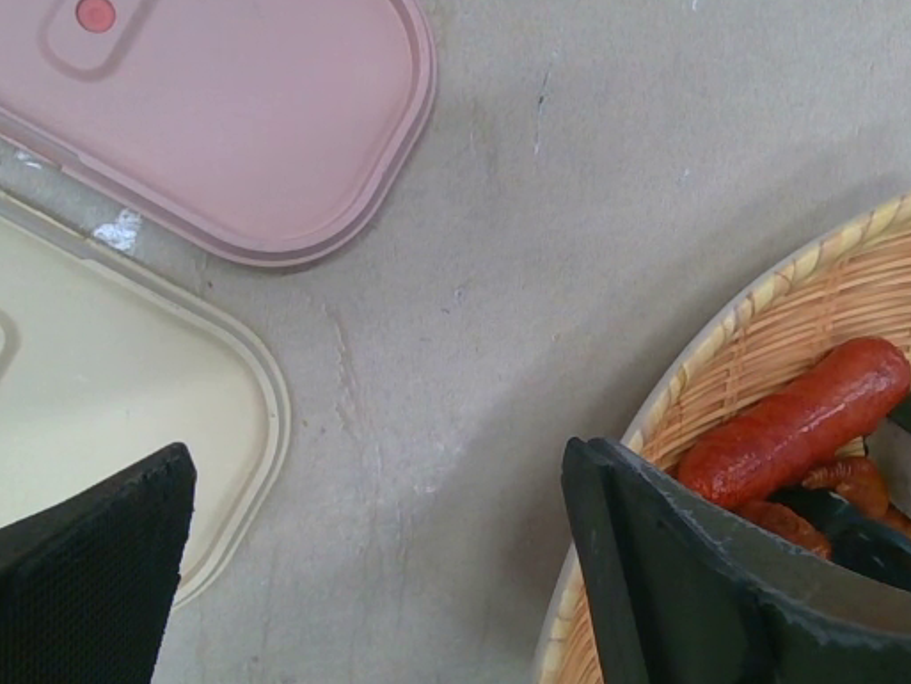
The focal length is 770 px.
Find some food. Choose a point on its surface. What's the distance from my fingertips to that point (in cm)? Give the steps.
Where the fingertips would meet: pixel (393, 450), depth ≈ 14.8 cm
Food: pixel (753, 455), depth ≈ 24.7 cm
Ahead = object depth − fingertip depth = 24.7 − 14.8 = 9.9 cm
Right of the fingertips ≈ 11.2 cm
Down from the fingertips ≈ 1.8 cm
Total distance = √(ahead² + right² + down²) = √(9.9² + 11.2² + 1.8²) = 15.1 cm
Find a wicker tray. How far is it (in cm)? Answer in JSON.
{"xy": [885, 281], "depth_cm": 26.5}
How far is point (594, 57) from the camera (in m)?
0.255
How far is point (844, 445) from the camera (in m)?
0.259
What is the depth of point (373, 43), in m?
0.232
